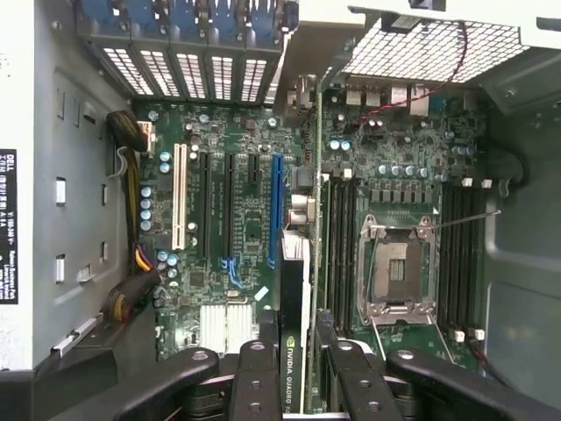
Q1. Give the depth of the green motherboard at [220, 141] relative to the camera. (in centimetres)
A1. The green motherboard at [220, 141] sits about 29.5 centimetres away.

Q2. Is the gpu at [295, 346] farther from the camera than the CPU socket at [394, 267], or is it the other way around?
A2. The CPU socket is further away.

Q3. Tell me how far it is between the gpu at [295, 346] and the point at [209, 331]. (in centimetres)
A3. Roughly 17.8 centimetres in a straight line.

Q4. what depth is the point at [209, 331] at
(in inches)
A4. 11.5 inches from the camera.

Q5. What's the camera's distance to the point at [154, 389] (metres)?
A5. 0.083 metres, roughly.

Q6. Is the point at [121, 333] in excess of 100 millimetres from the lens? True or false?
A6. true

